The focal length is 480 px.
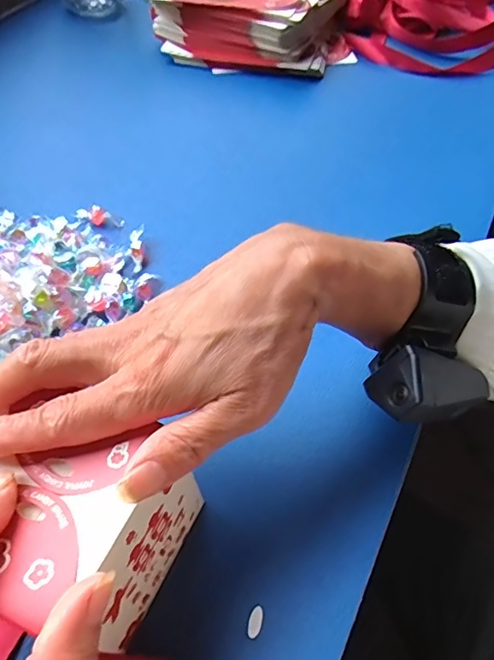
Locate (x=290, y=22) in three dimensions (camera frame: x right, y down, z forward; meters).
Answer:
(0.047, -0.313, 0.515)

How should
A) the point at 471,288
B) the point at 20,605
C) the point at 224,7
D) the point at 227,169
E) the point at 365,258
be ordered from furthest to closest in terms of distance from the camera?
the point at 224,7, the point at 227,169, the point at 471,288, the point at 365,258, the point at 20,605

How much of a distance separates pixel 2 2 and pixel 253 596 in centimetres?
71.8

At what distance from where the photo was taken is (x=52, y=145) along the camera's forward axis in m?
0.48

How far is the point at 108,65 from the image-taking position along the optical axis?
0.57 meters

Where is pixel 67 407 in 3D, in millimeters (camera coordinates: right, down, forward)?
(-69, 31, 192)

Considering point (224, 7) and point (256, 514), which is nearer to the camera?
point (256, 514)

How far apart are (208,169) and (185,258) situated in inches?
4.29

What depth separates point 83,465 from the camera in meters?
0.20

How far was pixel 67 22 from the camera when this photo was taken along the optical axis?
0.65 metres

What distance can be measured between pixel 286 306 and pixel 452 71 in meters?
0.49

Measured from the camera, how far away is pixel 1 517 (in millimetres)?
177

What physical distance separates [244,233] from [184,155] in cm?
11.3

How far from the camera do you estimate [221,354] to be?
0.18 metres

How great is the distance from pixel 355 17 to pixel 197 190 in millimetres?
361

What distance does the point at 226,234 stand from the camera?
0.39 metres

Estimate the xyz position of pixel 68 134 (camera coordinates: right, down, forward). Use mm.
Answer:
(-167, -183, 489)

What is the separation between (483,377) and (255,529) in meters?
0.15

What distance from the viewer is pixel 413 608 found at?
1.648 ft

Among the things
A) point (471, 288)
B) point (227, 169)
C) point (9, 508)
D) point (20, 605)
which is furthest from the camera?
point (227, 169)

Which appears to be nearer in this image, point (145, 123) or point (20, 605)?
point (20, 605)

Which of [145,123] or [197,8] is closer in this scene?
[145,123]

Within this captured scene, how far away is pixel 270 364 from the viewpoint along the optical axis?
0.612 ft
